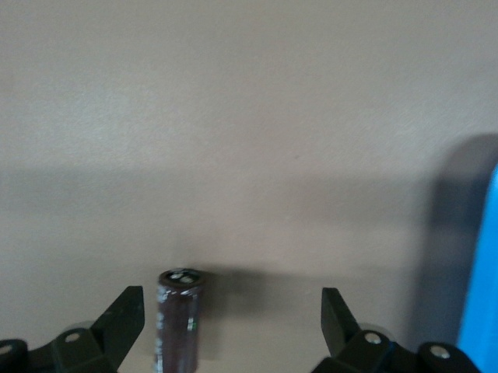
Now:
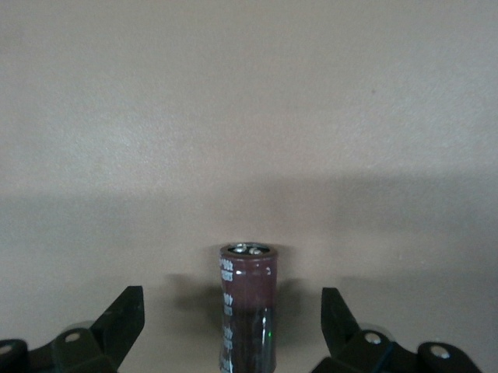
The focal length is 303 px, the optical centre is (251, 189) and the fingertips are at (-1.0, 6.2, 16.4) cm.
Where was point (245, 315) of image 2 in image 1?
[172, 330]
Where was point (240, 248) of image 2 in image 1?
[176, 274]
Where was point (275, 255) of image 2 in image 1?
[202, 283]
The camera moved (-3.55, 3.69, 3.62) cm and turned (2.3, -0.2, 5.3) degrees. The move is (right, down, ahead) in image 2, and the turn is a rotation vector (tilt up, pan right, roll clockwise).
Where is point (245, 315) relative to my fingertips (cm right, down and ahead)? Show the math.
Same point in image 1: (172, 330)
Lens distortion: small
With the camera's turn undone = (172, 330) rotated by (-2.3, 0.2, -5.3) degrees = (186, 352)
Disparity in x = 186 − 245 = -59 px
Pixels from centre = 186 − 251 = -65 px
Depth = (focal length × move right − pixels from centre × move ahead) ÷ disparity = (303 × (-3.55) − (-65) × 3.62) ÷ (-59) = (-1075.65 − (-235.3)) ÷ (-59) = -840.35 ÷ (-59) = 14.2 cm
Right of the camera = (x − centre x) × depth ÷ focal length = (245 − 251) × 14.2 ÷ 303 = -0.3 cm
Down from the camera = (y − centre y) × depth ÷ focal length = (315 − 189) × 14.2 ÷ 303 = 5.9 cm
From the fingertips = (right, down, depth) − fingertips = (-0.3, 5.9, 14.2) − (-1.0, 6.2, 16.4) = (0.7, -0.3, -2.2) cm
Would closing now pinch that exact spot? yes
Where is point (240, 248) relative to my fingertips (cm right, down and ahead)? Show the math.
Same point in image 1: (176, 274)
Lens distortion: small
With the camera's turn undone = (176, 274) rotated by (-2.3, 0.2, -5.3) degrees = (185, 294)
Disparity in x = 185 − 240 = -55 px
Pixels from centre = 185 − 251 = -66 px
Depth = (focal length × move right − pixels from centre × move ahead) ÷ disparity = (303 × (-3.55) − (-66) × 3.62) ÷ (-55) = (-1075.65 − (-238.92)) ÷ (-55) = -836.73 ÷ (-55) = 15.2 cm
Right of the camera = (x − centre x) × depth ÷ focal length = (240 − 251) × 15.2 ÷ 303 = -0.6 cm
Down from the camera = (y − centre y) × depth ÷ focal length = (248 − 189) × 15.2 ÷ 303 = 3.0 cm
From the fingertips = (right, down, depth) − fingertips = (-0.6, 3.0, 15.2) − (-1.0, 6.2, 16.4) = (0.4, -3.2, -1.2) cm
Would closing now pinch that exact spot? no
